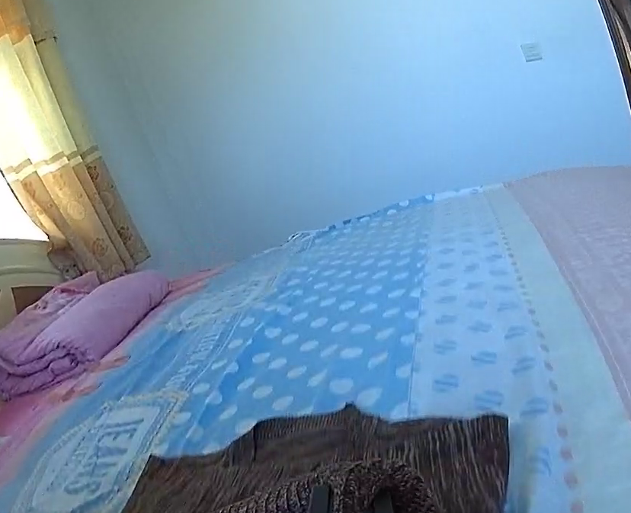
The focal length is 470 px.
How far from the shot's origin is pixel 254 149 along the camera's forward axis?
242.9 cm

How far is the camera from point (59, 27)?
2070 mm

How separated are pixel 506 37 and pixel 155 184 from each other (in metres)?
1.986

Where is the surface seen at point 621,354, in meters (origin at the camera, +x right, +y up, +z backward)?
(0.321, -0.086, -0.410)

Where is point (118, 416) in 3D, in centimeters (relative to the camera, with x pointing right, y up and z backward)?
(-35.1, -26.2, -73.5)

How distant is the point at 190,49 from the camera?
2.333m

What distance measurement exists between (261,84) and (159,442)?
6.806 ft

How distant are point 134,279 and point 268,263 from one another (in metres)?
0.490

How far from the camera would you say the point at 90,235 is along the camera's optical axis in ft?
5.890

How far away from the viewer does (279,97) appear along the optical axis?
91.50 inches

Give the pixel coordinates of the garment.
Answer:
(384, 455)

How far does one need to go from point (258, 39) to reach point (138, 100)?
0.768 metres

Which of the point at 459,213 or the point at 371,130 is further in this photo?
the point at 371,130

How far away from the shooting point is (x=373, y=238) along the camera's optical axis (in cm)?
121.3

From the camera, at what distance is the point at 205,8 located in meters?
2.250

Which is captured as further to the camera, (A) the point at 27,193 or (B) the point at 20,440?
(A) the point at 27,193

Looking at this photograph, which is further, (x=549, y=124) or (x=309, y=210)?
(x=309, y=210)

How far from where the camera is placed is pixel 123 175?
7.437 feet
